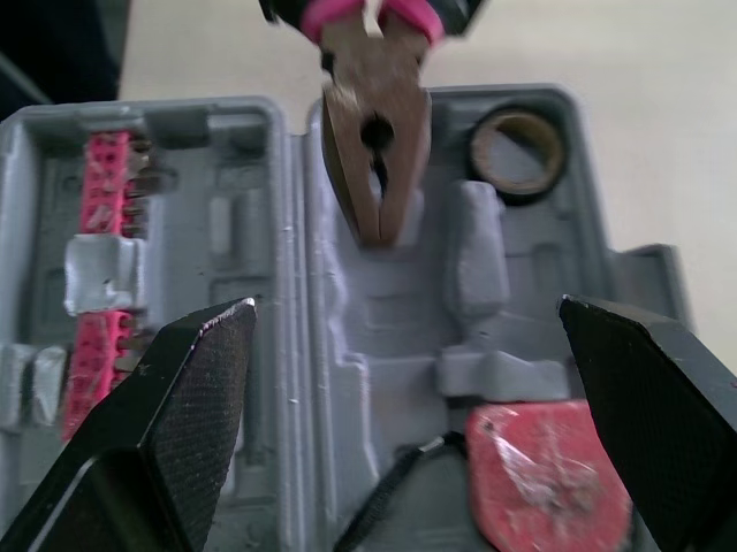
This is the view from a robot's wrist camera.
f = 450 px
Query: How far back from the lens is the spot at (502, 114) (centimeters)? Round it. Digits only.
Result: 20
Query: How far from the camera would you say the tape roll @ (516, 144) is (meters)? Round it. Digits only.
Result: 0.20
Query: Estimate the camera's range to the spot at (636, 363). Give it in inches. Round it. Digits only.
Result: 3
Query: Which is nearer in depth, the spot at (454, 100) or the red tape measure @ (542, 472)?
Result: red tape measure @ (542, 472)
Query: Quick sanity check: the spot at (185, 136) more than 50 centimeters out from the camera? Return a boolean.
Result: false
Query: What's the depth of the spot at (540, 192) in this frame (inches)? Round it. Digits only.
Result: 8
